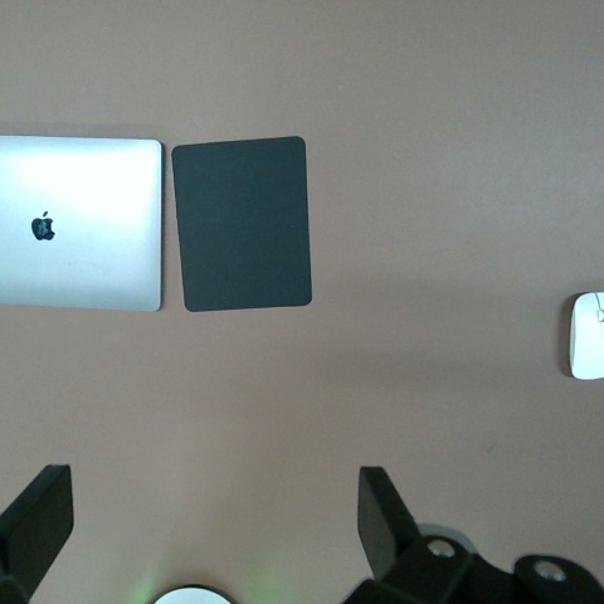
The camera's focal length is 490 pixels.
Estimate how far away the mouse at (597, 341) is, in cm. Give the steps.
True span ≈ 11.0 cm
Opposite edges: (597, 292), (597, 378)
Apparent span = 378 - 292 = 86 px
Depth = focal length × true span / apparent span = 490 × 11.0 / 86 = 62.7 cm
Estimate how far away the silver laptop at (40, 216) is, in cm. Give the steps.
True span ≈ 21.0 cm
Opposite edges: (38, 303), (43, 137)
Apparent span = √((43 - 38)² + (303 - 137)²) = 166 px
Depth = focal length × true span / apparent span = 490 × 21.0 / 166 = 62.0 cm
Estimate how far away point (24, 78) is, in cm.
59.3
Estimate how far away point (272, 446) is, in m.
0.668
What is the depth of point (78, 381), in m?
0.663
